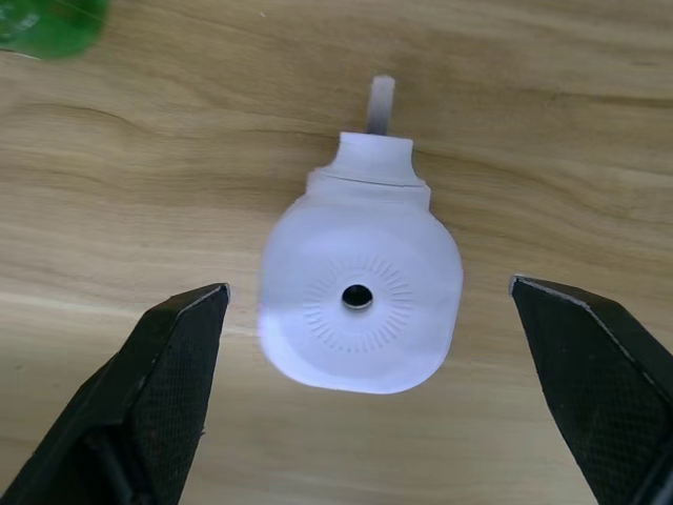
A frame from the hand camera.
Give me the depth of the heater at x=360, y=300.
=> 111 millimeters
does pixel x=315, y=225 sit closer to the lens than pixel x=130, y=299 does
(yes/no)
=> yes
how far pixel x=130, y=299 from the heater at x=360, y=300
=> 102 millimeters
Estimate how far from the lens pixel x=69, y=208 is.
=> 152 millimeters
